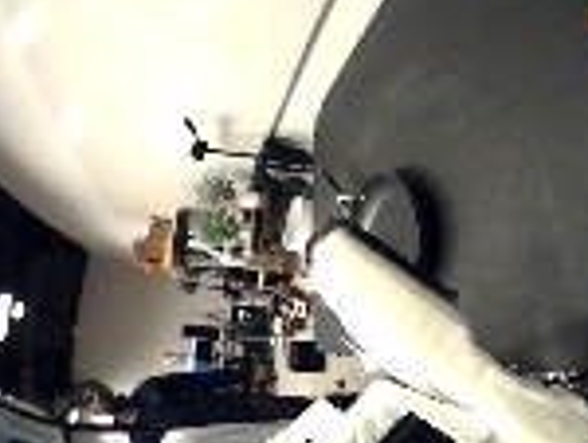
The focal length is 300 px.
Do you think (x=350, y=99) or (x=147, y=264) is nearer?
(x=350, y=99)

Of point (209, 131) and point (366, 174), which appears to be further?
point (209, 131)

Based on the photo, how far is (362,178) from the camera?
0.734 m

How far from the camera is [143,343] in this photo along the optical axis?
16.578ft

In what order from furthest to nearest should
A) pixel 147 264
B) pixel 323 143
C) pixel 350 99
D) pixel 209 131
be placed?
pixel 147 264 > pixel 209 131 > pixel 323 143 > pixel 350 99

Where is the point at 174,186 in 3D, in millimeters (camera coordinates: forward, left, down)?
(2096, 856, -220)

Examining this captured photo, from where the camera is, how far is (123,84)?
114.3 cm

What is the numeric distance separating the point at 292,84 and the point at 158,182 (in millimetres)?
1381

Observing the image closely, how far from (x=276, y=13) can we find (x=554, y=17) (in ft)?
2.628

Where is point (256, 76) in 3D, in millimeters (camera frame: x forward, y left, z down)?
(1060, 155, -547)

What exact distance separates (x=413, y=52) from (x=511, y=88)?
30.0 cm

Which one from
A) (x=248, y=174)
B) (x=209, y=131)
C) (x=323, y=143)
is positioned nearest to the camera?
(x=323, y=143)

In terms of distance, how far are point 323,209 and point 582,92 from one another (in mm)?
805

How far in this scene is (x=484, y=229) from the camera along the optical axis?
35.8 cm

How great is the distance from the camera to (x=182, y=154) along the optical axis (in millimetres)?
1676

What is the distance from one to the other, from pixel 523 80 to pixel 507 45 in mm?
68

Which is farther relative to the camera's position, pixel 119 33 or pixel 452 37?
pixel 119 33

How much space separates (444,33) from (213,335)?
17.547ft

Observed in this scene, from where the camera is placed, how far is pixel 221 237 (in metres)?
1.788

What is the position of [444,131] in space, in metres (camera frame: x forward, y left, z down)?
(0.443, -0.251, -0.139)

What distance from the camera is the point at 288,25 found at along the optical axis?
0.824 m

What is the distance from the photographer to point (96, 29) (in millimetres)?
858

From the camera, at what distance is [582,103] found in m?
0.212
